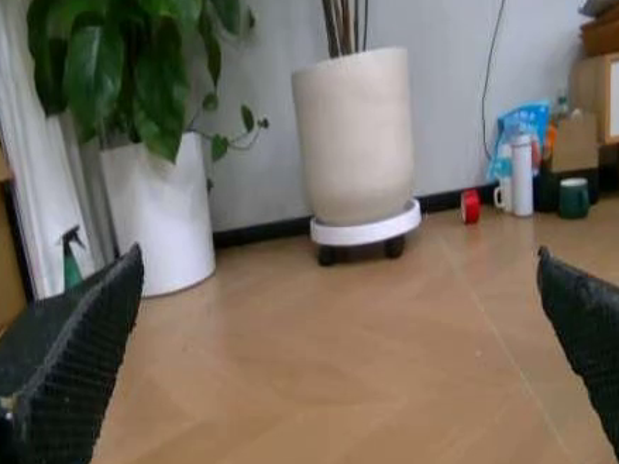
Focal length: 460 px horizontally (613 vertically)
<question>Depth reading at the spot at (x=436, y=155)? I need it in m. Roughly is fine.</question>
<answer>That's 2.0 m.</answer>
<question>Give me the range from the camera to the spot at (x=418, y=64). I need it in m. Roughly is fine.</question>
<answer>Roughly 1.9 m from the viewpoint.</answer>
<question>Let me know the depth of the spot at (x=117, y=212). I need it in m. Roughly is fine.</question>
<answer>The depth is 1.6 m.</answer>
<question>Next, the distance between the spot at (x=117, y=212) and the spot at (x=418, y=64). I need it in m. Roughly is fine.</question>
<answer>1.3 m</answer>
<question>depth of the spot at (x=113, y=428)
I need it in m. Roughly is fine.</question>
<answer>Approximately 0.9 m.</answer>
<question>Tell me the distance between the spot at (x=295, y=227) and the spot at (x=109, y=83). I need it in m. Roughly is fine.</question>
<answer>Close to 0.9 m.</answer>
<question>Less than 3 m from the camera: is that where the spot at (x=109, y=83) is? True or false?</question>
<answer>true</answer>
